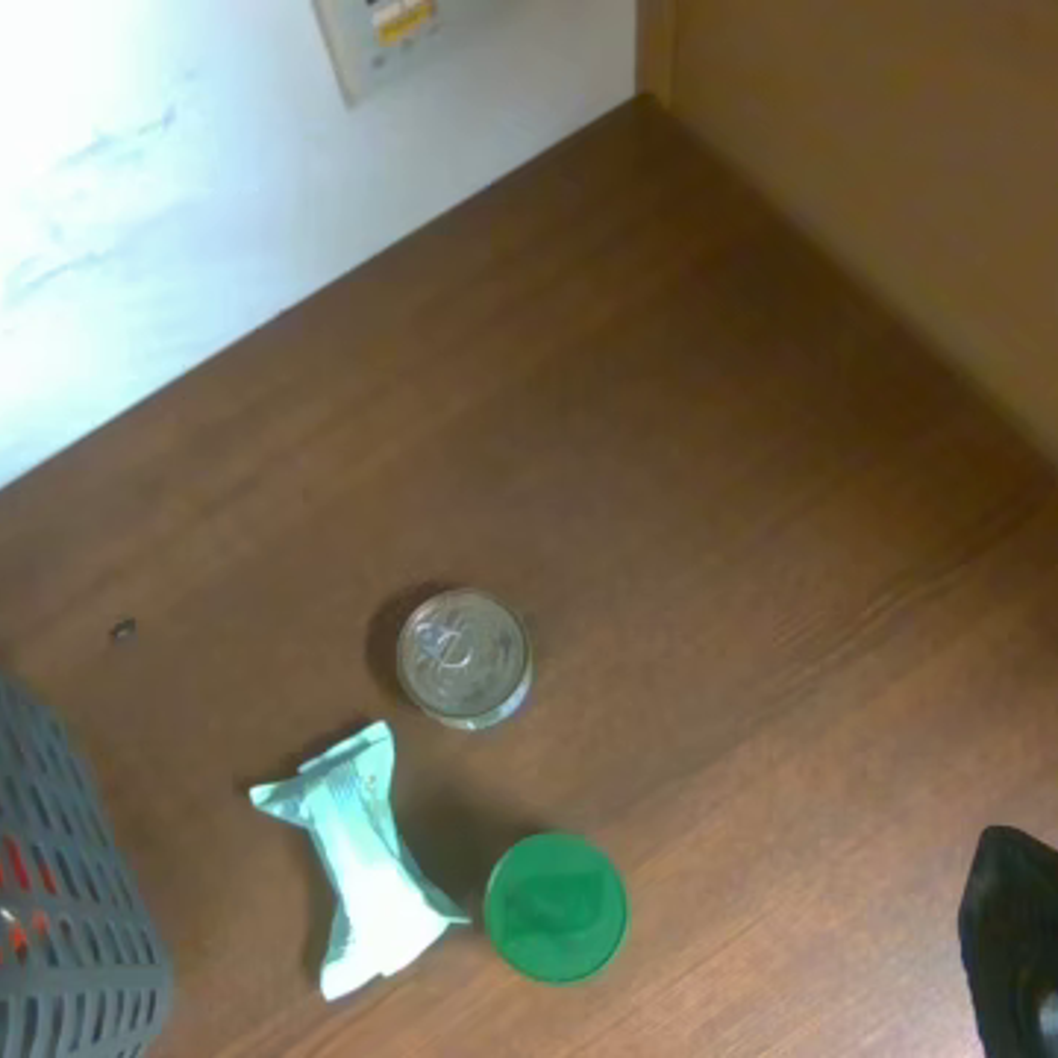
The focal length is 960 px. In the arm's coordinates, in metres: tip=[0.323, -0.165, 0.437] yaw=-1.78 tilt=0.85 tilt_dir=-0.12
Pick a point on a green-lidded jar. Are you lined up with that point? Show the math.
Green-lidded jar: at (553, 894)
Going straight down, the gripper lands at: (573, 929)
Offset right in the picture ≈ -0.008 m
Offset up in the picture ≈ 0.015 m
Picture right, in the arm's axes = (cos(yaw), sin(yaw)) = (cos(-1.78), sin(-1.78)) = (-0.208, -0.978)
Picture up, in the arm's axes = (-sin(yaw), cos(yaw)) = (0.978, -0.208)
Move = offset right · picture right + offset up · picture up = -0.008 · (-0.208, -0.978) + 0.015 · (0.978, -0.208) = (0.016, 0.005) m
New position = tip + move = (0.323, -0.165) + (0.016, 0.005) = (0.339, -0.160) m
Distance to move = √(0.016² + 0.005²) = 0.017 m
Lined up (within 0.02 m)? 0.017 < 0.02, so yes
